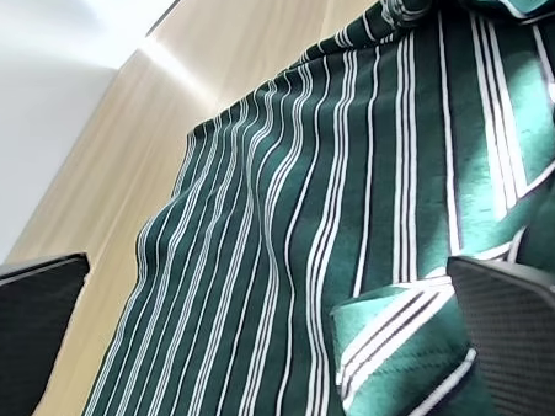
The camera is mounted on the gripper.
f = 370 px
range to the surface at column 331, row 308 = 0.147 meters.
the surface at column 405, row 272 camera depth = 0.137 meters.
farther of the surface at column 282, row 78 and the surface at column 430, row 96 = The surface at column 282, row 78.
range to the surface at column 314, row 337 = 0.147 meters.
